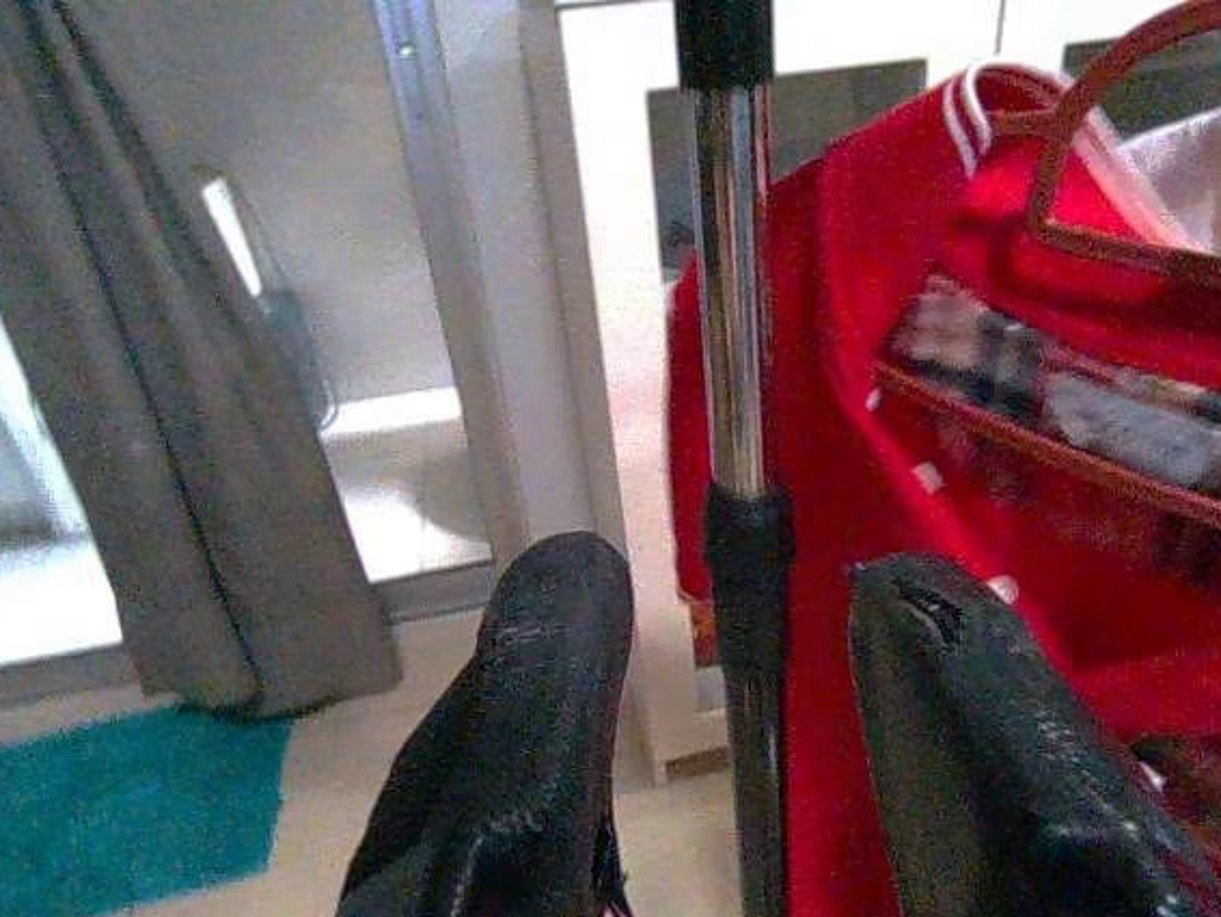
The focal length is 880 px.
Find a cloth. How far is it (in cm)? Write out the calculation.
Position in the image: (167, 389)
Edge pixels: (39, 399), (259, 315)
Apparent size = sqrt((259 - 39)^2 + (399 - 315)^2) = 235 px
Real size: about 24.1 cm
Depth = focal length * real size / apparent size = 880 * 24.1 / 235 = 90.2 cm
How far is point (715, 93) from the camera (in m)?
0.225
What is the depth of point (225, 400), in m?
0.947
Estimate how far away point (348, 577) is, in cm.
111.2
